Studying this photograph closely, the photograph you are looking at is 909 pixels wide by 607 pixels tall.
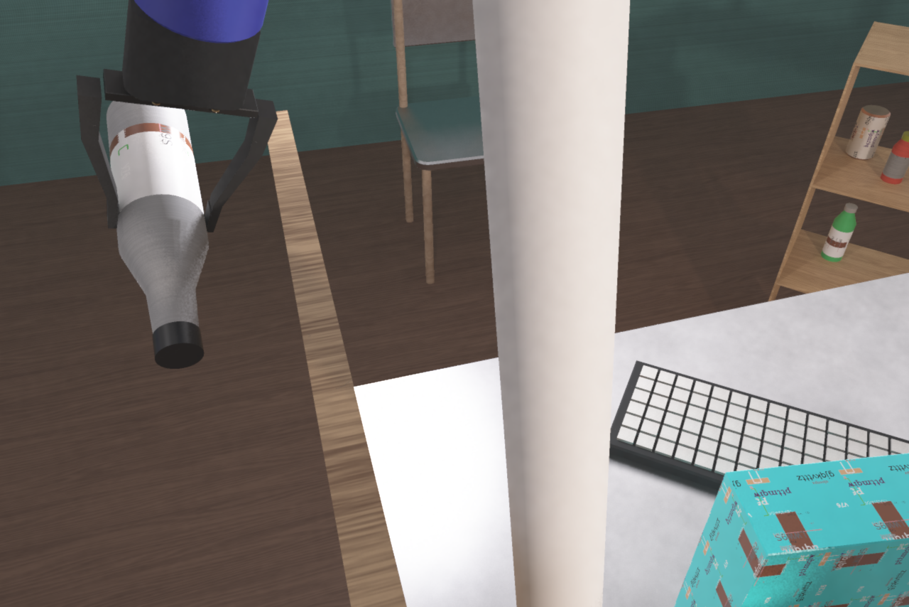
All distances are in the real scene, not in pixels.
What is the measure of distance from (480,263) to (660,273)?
616mm

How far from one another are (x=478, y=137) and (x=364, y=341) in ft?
2.38

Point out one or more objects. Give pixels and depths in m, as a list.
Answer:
- bottle [160, 222]: 0.490 m

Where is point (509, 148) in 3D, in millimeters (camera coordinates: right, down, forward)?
(15, -41, 192)

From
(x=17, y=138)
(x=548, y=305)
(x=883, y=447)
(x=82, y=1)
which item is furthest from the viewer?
(x=17, y=138)

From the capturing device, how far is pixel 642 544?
0.65 m

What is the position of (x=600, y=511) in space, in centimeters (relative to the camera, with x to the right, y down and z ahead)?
(5.7, 8.1, 28.1)

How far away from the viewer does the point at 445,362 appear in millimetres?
2143

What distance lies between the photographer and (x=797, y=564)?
42.9 cm

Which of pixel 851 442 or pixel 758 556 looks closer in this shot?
pixel 758 556

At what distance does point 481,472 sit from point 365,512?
41.9 cm

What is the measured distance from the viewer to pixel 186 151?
1.806 ft

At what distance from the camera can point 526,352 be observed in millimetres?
230

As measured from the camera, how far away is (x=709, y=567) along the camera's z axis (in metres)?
0.50

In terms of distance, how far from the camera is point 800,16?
3.29 meters

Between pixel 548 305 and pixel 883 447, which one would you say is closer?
pixel 548 305

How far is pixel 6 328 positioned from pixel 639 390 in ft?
7.24

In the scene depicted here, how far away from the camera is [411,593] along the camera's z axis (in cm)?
61.2
